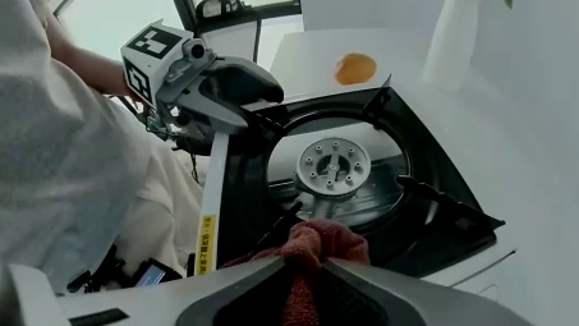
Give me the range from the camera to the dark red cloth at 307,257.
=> The dark red cloth at 307,257 is at a depth of 3.8 inches.
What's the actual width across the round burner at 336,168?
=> The estimated width of the round burner at 336,168 is 2.6 inches.
